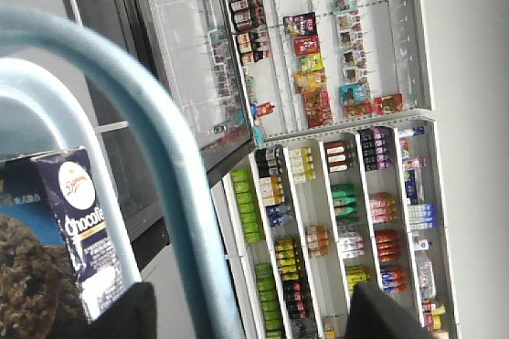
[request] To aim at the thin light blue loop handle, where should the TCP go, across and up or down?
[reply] Left by 0.07 m, then up by 0.07 m
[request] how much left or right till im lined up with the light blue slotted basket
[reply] Left by 0.12 m
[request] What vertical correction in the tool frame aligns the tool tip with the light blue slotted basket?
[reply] Up by 0.03 m
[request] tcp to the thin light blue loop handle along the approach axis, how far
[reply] 0.03 m
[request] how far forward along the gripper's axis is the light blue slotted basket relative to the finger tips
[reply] 0.14 m
